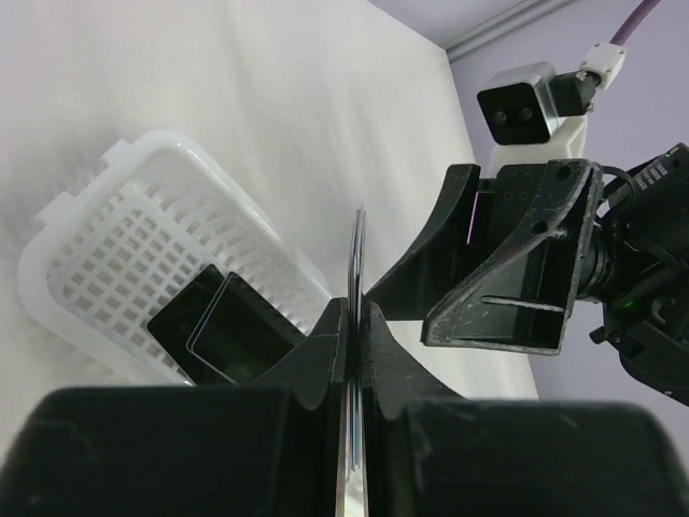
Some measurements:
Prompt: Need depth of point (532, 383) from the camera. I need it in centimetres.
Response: 71.4 cm

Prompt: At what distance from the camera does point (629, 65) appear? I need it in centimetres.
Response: 61.3 cm

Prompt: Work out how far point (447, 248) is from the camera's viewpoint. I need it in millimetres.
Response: 256 mm

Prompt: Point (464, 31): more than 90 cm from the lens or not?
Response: no

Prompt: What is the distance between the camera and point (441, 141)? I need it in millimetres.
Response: 601 mm

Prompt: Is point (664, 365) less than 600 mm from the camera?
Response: yes

